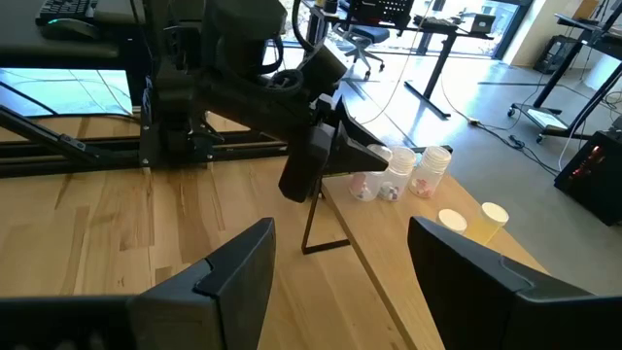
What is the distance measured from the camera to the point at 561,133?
2.853 meters

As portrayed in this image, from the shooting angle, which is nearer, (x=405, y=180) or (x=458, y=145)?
(x=405, y=180)

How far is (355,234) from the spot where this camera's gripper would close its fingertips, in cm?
23.1

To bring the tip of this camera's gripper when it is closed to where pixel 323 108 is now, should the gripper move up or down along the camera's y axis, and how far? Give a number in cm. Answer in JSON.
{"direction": "up", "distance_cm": 8.9}

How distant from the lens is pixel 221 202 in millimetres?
529

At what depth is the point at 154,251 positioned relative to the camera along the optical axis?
43.5cm

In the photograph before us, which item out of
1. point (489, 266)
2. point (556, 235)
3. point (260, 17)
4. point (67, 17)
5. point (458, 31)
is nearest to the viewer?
point (489, 266)

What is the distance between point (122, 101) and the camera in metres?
0.705

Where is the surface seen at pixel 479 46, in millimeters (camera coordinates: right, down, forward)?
(2285, -1826, 4427)

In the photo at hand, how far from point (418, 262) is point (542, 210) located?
2.483 metres

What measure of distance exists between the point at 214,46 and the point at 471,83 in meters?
4.146

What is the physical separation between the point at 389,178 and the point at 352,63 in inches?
138.00

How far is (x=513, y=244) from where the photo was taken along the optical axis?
0.368 metres

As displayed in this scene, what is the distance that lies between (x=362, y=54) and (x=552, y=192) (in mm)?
2276

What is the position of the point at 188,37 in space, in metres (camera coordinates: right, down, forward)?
(-0.129, -0.137, 0.311)

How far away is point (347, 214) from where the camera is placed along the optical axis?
0.356m

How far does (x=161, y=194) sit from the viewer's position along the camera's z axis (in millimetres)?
517

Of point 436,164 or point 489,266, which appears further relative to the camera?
point 436,164

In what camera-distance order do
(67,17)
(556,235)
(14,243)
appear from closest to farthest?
(14,243) → (67,17) → (556,235)

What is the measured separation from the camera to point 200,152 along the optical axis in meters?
0.582

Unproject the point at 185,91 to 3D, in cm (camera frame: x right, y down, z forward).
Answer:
(-19.8, -12.5, 46.9)

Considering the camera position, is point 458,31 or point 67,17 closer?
point 67,17

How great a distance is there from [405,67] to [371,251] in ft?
12.600

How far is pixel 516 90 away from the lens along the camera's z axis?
3.882m

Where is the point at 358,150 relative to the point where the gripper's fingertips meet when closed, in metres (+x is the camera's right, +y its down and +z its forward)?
(0.028, -0.043, 0.195)

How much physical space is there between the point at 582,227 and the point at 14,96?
274.9 centimetres

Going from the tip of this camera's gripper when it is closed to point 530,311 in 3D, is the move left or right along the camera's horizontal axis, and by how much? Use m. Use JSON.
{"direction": "right", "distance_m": 0.027}
